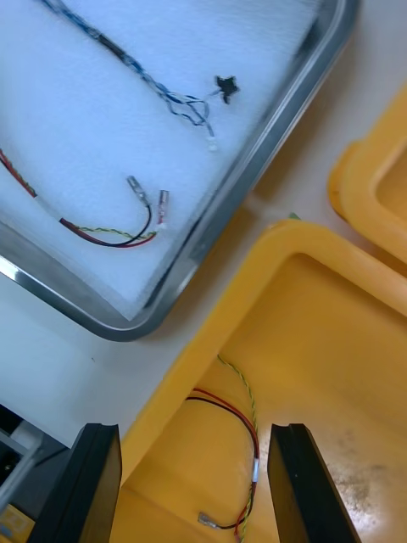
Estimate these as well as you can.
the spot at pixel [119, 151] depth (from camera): 22.1 centimeters
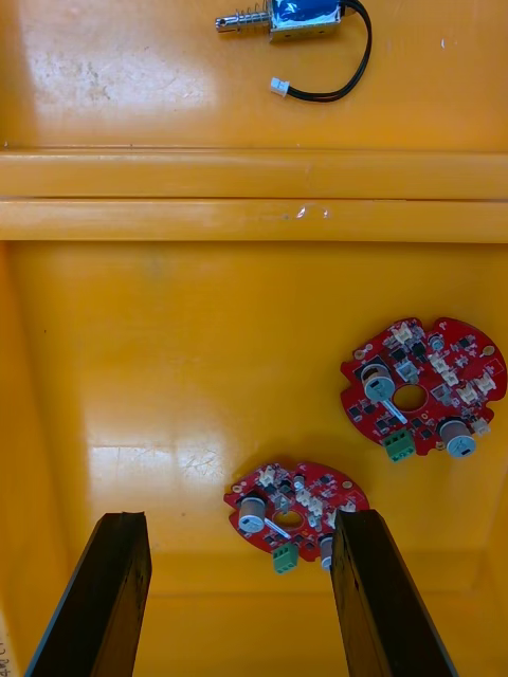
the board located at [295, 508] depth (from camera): 26.8 centimeters
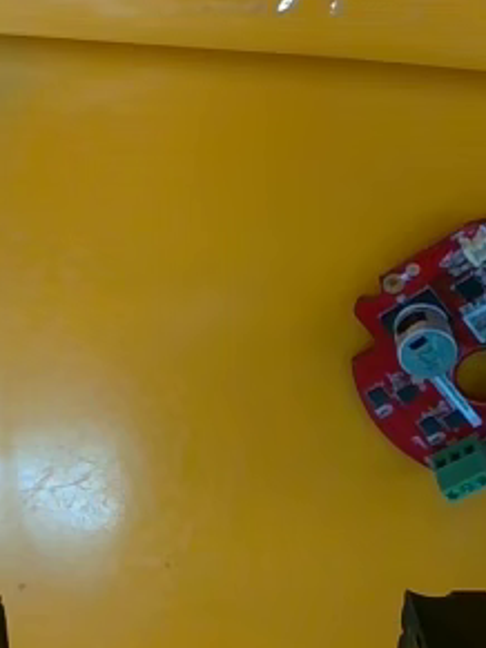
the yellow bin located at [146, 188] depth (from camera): 24.1 centimeters
